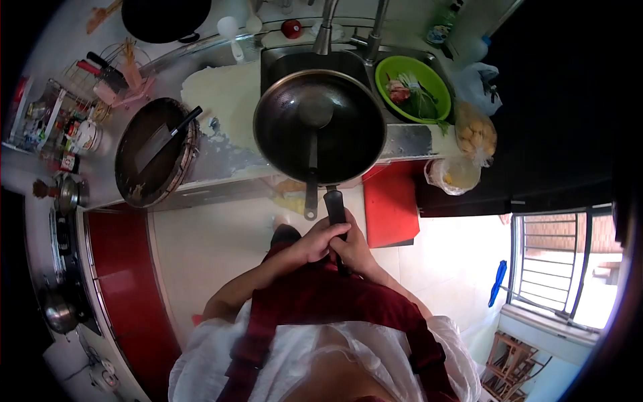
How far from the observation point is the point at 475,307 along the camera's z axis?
49.07 inches

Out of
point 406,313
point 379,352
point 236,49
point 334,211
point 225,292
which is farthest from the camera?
point 236,49

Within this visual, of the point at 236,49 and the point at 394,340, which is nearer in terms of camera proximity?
the point at 394,340

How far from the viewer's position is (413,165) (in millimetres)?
1370

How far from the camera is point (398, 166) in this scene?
1330 millimetres

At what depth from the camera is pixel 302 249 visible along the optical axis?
1.257ft

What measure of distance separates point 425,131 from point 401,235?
2.892 feet

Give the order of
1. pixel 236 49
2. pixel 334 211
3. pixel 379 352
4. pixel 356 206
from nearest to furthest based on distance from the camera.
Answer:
pixel 379 352 → pixel 334 211 → pixel 236 49 → pixel 356 206

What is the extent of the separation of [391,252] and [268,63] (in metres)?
1.272

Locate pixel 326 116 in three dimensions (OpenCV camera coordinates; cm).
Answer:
(3.4, -22.6, 54.9)

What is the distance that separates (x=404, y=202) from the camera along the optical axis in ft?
4.302

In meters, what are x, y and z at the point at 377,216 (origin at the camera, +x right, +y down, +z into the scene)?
(0.403, 0.125, 1.271)

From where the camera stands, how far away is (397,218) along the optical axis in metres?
1.296

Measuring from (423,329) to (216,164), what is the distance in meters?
0.618

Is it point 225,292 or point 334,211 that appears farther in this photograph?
point 334,211

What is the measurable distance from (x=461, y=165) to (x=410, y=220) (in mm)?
707

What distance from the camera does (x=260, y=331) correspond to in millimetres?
190

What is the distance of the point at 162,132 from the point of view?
500 millimetres

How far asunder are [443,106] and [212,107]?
2.764ft

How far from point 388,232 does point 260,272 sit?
1079 millimetres

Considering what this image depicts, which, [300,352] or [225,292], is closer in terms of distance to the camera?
[300,352]

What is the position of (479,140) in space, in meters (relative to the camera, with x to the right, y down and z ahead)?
(0.517, -0.177, 0.474)

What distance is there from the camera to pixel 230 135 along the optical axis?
1.847 ft
